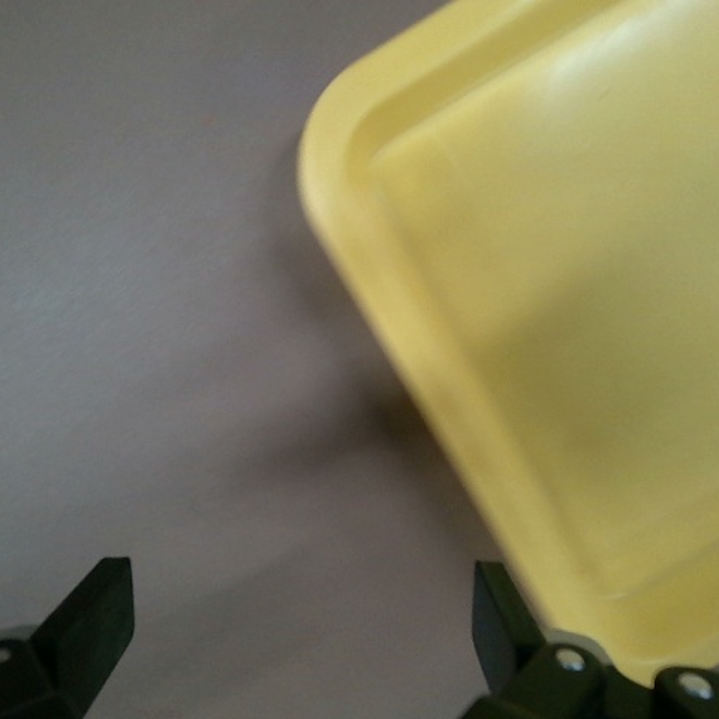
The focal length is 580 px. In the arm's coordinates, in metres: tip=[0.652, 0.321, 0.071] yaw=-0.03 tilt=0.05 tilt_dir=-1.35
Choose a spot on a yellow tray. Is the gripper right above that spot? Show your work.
Yellow tray: pixel (563, 193)
Where the gripper would land: (316, 477)
Offset right in the picture ≈ 0.097 m
Offset up in the picture ≈ 0.112 m
Picture right, in the arm's axes = (cos(yaw), sin(yaw)) = (cos(-0.03), sin(-0.03)) = (1.000, -0.030)
Picture up, in the arm's axes = (-sin(yaw), cos(yaw)) = (0.030, 1.000)
Move = offset right × picture right + offset up × picture up = 0.097 × (1.000, -0.030) + 0.112 × (0.030, 1.000) = (0.100, 0.109) m
Target = tip + move = (0.652, 0.321) + (0.100, 0.109) = (0.752, 0.430) m
Length of the move = √(0.100² + 0.109²) = 0.148 m
Lined up (within 0.02 m)? 0.148 ≥ 0.02, so no
